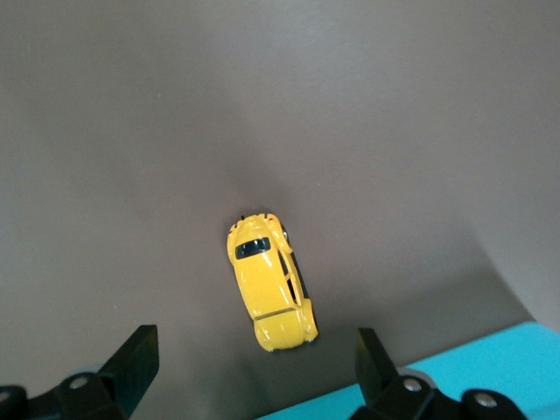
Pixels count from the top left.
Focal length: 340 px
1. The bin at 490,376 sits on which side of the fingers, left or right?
Right
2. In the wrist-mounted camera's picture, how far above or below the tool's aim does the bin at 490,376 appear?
49 millimeters down
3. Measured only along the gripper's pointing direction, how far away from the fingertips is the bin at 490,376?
About 39 millimeters
